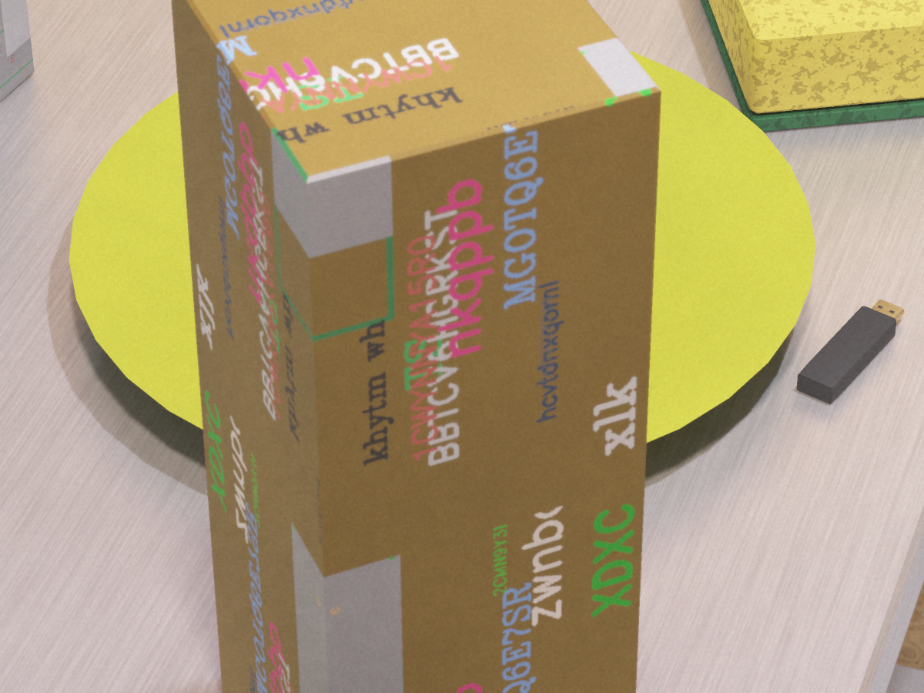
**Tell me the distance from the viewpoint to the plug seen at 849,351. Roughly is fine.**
About 88 cm.

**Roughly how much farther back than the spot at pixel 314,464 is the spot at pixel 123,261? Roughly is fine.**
Around 25 cm, I think.

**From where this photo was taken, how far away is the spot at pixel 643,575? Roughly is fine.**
Somewhere near 82 cm.

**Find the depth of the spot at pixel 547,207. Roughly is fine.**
The spot at pixel 547,207 sits about 63 cm away.

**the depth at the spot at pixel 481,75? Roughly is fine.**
Close to 63 cm.

